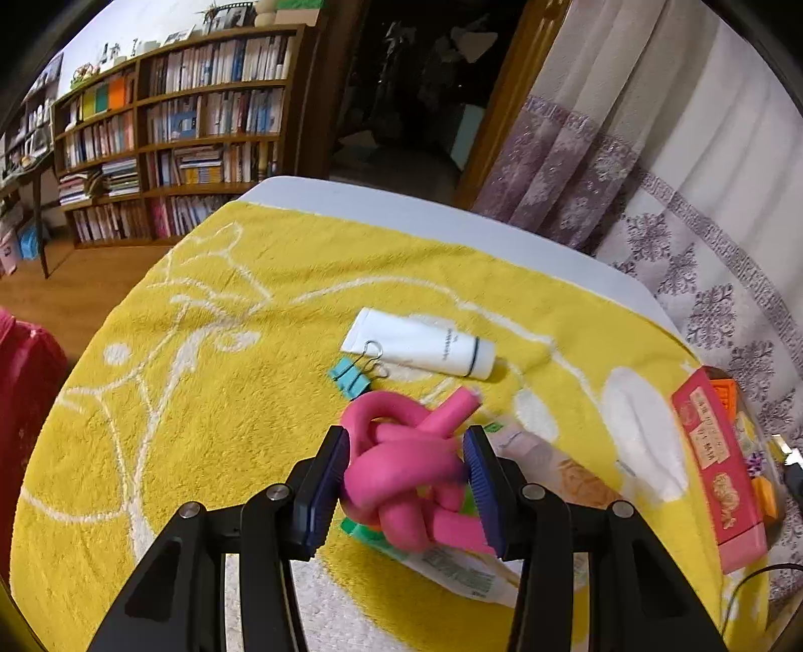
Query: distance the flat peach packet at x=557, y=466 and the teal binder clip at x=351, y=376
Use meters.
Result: 0.131m
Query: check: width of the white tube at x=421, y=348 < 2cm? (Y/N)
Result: N
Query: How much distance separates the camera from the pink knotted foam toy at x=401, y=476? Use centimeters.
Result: 9.3cm
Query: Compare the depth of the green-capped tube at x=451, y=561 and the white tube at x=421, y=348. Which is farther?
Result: The white tube
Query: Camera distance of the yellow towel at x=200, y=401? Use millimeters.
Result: 149mm
